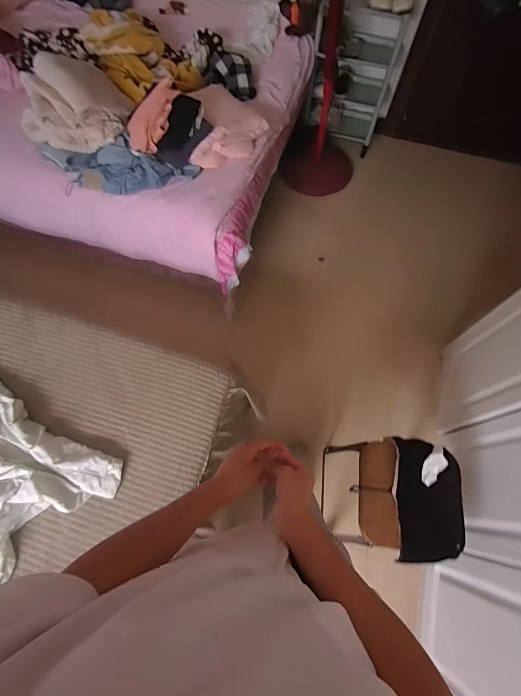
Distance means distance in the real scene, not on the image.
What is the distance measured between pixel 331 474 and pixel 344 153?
189.7 cm

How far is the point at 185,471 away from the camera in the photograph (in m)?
0.94

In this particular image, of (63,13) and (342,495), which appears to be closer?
(342,495)

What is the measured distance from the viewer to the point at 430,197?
6.647 ft

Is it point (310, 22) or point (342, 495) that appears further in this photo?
point (310, 22)

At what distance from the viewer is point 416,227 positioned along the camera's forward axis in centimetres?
205.4

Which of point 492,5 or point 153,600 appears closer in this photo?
point 153,600

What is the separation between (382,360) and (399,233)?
0.82 metres

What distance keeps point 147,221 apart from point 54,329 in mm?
583

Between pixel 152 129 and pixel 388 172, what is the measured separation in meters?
1.51

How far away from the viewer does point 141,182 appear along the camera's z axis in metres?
1.31

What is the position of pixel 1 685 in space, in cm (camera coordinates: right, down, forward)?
(-14.7, 19.1, 19.0)

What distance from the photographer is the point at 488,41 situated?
1.70 meters

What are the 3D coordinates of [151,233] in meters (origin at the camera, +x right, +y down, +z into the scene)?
(-0.463, -0.483, 1.423)

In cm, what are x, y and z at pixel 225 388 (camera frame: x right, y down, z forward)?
(-10.8, 12.7, 104.9)

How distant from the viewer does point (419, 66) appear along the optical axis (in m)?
1.89

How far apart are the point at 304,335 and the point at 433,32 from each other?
1.74 meters

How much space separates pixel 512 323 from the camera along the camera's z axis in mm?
1100

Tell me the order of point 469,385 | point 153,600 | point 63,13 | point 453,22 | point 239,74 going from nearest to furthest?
1. point 153,600
2. point 469,385
3. point 239,74
4. point 453,22
5. point 63,13

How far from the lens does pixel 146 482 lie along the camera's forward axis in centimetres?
92.4

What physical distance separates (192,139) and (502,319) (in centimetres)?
128.7

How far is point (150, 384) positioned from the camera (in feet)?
3.40

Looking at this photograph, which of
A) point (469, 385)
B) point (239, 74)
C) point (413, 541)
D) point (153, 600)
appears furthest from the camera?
point (239, 74)
